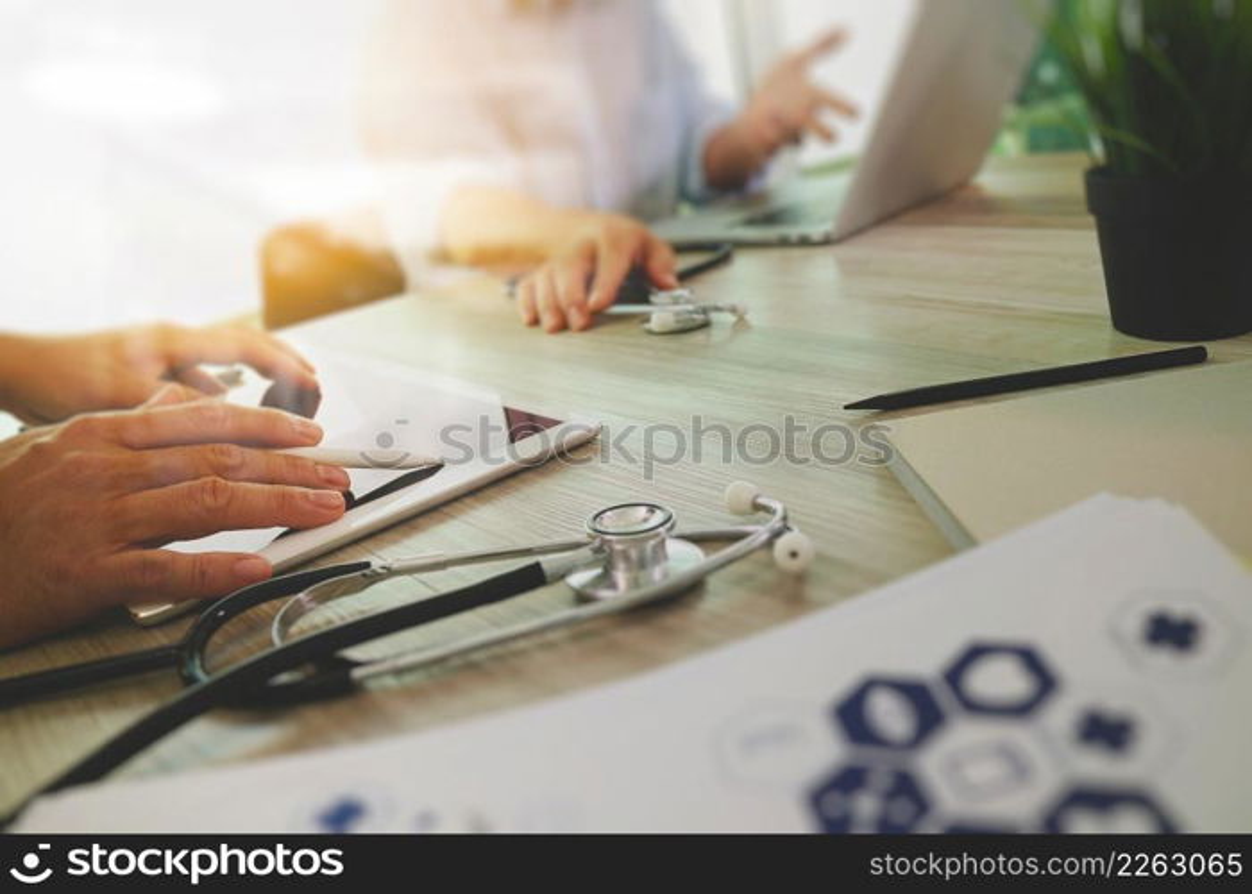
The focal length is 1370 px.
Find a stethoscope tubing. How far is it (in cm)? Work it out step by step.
Location: (276, 667)
Edge pixels: (40, 792), (537, 564)
Size in the image = sqrt((537 - 40)**2 + (792 - 564)**2) = 547 px
Actual size ~ 16.1 cm
Depth = focal length * actual size / size in the image = 1370 * 16.1 / 547 = 40.3 cm
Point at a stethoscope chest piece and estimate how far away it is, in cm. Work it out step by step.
Location: (632, 551)
Edge pixels: (566, 581), (673, 530)
Size in the image = sqrt((673 - 566)**2 + (581 - 530)**2) = 119 px
Actual size ~ 3.8 cm
Depth = focal length * actual size / size in the image = 1370 * 3.8 / 119 = 43.7 cm
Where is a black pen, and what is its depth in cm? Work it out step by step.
Location: (1034, 378)
Edge pixels: (845, 406), (1206, 353)
Size in the image = sqrt((1206 - 845)**2 + (406 - 353)**2) = 365 px
Actual size ~ 14.2 cm
Depth = focal length * actual size / size in the image = 1370 * 14.2 / 365 = 53.3 cm
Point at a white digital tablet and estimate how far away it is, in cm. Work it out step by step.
Location: (396, 430)
Edge pixels: (131, 608), (589, 419)
Size in the image = sqrt((589 - 131)**2 + (608 - 419)**2) = 495 px
Actual size ~ 20.9 cm
Depth = focal length * actual size / size in the image = 1370 * 20.9 / 495 = 57.8 cm
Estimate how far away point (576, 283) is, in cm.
78.6
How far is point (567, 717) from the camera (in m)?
0.36
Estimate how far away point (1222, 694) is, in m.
0.35
